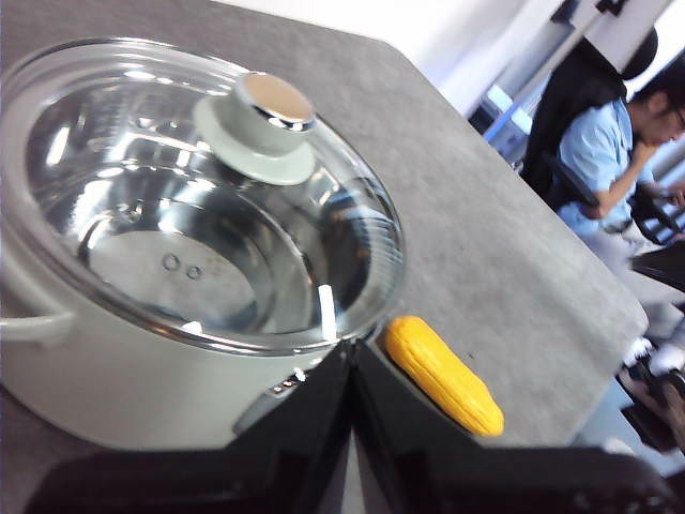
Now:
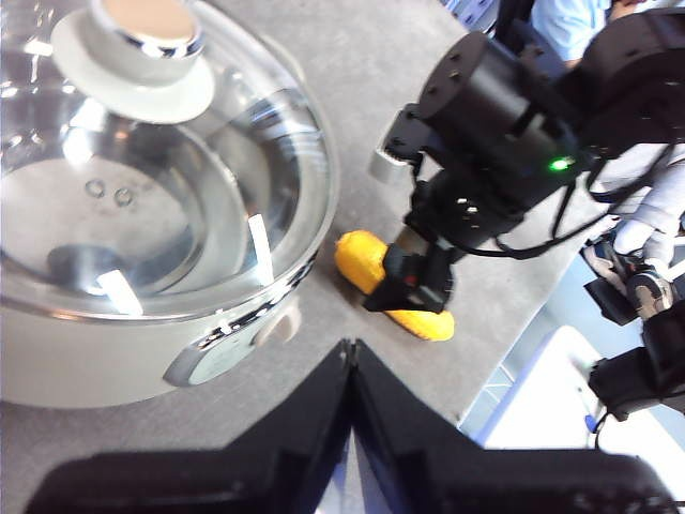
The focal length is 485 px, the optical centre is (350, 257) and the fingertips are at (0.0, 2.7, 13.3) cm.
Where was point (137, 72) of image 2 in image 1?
[259, 140]
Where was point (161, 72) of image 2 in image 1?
[278, 142]
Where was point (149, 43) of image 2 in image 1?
[275, 117]
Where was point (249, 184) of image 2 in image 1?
[318, 264]
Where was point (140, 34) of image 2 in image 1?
[270, 110]
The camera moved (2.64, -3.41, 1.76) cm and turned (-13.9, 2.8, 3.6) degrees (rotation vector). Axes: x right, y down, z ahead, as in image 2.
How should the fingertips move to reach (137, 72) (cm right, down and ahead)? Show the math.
Same point in image 1: (259, 140)
Lens distortion: small
With the camera's turn undone = (259, 140) rotated by (13.9, -2.8, -3.6) degrees = (212, 10)
Parallax in x = 212 - 137 = 75 px
Pixels from centre = 212 - 350 = -138 px
Depth = (focal length · move right - pixels from centre · move ahead) / parallax = (485 · 2.64 - (-138) · 1.76) / 75 = (1280.4 - (-242.88)) / 75 = 1523.28 / 75 = 20.3 cm
Right of the camera = (x - centre x) · depth / focal length = (137 - 350) · 20.3 / 485 = -8.9 cm
Down from the camera = (y - centre y) · depth / focal length = (72 - 257) · 20.3 / 485 = -7.7 cm
Offset = (right, down, depth) - fingertips = (-8.9, -7.7, 20.3) - (0.0, 2.7, 13.3) = (-8.9, -10.4, 7.0) cm
Between the fingers? no
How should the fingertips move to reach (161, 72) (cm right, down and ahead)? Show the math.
Same point in image 1: (278, 142)
Lens distortion: small
With the camera's turn undone = (278, 142) rotated by (13.9, -2.8, -3.6) degrees = (234, 12)
Parallax in x = 234 - 161 = 73 px
Pixels from centre = 234 - 350 = -116 px
Depth = (focal length · move right - pixels from centre · move ahead) / parallax = (485 · 2.64 - (-116) · 1.76) / 73 = (1280.4 - (-204.16)) / 73 = 1484.56 / 73 = 20.3 cm
Right of the camera = (x - centre x) · depth / focal length = (161 - 350) · 20.3 / 485 = -7.9 cm
Down from the camera = (y - centre y) · depth / focal length = (72 - 257) · 20.3 / 485 = -7.7 cm
Offset = (right, down, depth) - fingertips = (-7.9, -7.7, 20.3) - (0.0, 2.7, 13.3) = (-7.9, -10.4, 7.0) cm
Between the fingers? no
